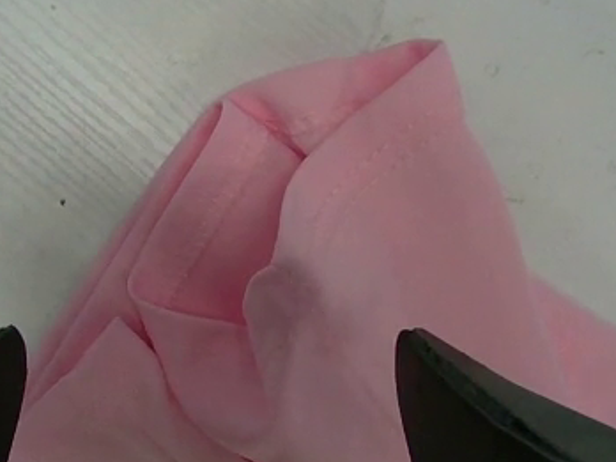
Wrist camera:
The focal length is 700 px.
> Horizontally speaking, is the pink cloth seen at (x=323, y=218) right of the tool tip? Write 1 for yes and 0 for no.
1
